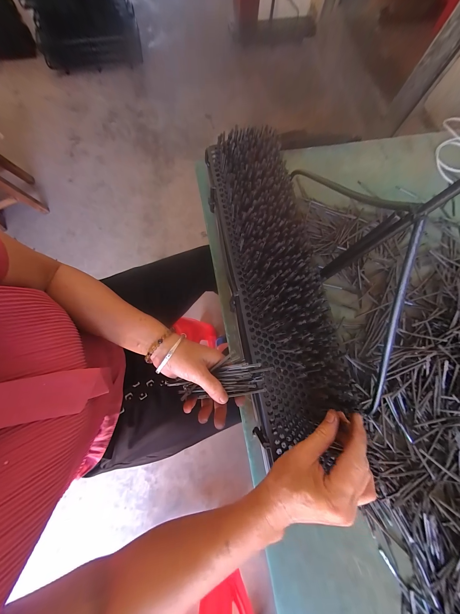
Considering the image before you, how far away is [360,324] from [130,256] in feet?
3.605

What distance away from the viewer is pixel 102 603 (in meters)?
0.191

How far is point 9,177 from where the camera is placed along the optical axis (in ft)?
3.650

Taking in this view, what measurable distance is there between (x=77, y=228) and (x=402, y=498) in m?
1.613

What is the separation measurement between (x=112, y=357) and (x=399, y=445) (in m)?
0.529

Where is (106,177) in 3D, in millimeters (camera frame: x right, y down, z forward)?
(-815, -853, 1311)

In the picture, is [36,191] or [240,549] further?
[36,191]

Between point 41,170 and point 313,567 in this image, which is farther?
point 41,170

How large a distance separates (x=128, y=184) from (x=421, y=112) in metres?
1.609

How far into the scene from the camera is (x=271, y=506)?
0.203m

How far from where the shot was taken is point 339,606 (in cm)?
29.6

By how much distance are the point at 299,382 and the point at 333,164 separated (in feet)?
1.723

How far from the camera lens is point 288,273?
11.77 inches

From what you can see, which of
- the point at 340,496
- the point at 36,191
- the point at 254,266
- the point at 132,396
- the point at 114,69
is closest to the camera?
the point at 340,496

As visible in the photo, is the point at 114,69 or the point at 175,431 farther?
the point at 114,69

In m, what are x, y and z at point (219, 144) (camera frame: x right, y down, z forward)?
(-0.020, -0.308, 0.378)

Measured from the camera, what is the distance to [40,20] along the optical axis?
1393mm

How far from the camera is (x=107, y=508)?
2.596 feet

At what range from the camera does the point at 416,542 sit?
0.317m

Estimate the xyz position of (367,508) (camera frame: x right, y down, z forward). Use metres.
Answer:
(0.224, 0.327, 0.323)

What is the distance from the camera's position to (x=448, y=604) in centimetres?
29.0

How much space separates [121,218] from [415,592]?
1503 mm

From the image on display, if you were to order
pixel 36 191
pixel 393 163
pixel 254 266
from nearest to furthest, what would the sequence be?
pixel 254 266, pixel 393 163, pixel 36 191
